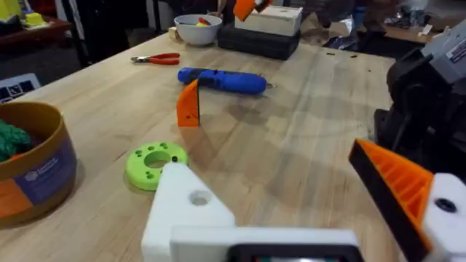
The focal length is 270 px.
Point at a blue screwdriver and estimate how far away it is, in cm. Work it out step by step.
Pixel: (238, 82)
Endpoints: (177, 74), (266, 85)
Size in pixels = √((266 - 177)² + (85 - 74)²) = 90 px
Real size ≈ 20.5 cm
Depth = focal length · real size / size in pixels = 270 · 20.5 / 90 = 61.5 cm
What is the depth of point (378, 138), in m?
0.472
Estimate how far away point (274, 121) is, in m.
0.520
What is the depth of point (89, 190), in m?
0.363
